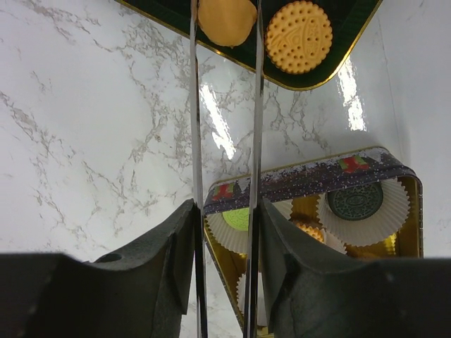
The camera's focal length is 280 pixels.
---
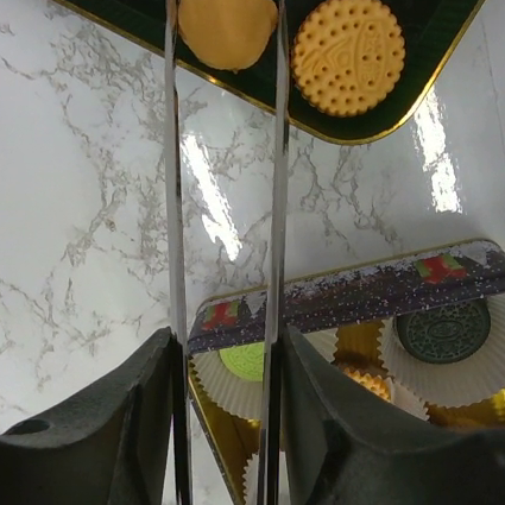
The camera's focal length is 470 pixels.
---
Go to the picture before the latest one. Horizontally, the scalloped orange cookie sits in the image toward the right.
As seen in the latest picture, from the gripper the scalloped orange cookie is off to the right.
